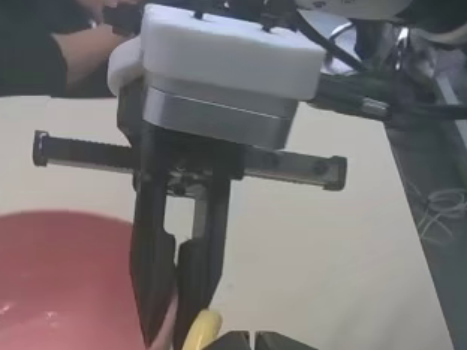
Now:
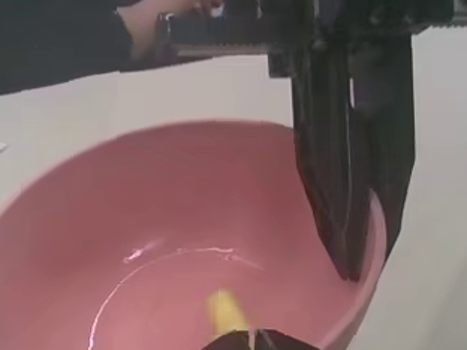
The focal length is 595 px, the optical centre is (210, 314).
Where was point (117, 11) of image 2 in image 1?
[54, 36]
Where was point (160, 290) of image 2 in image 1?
[61, 314]
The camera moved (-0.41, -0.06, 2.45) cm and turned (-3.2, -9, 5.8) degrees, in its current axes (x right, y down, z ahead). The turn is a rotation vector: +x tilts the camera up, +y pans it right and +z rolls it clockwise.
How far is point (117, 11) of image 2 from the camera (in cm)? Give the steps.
Match in image 1: (54, 36)
Lens distortion: small
With the camera's turn undone = (54, 36) rotated by (3.2, 9, -5.8) degrees = (119, 17)
Disparity in y = 17 - 11 = 6 px, too small to triangulate
Depth by eye ≈ 101.5 cm
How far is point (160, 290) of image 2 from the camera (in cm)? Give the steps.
Match in image 1: (61, 314)
Lens distortion: small
With the camera's turn undone = (61, 314) rotated by (3.2, 9, -5.8) degrees = (156, 291)
Disparity in x = 156 - 160 = -4 px, too small to triangulate
Depth by eye ≈ 21.8 cm
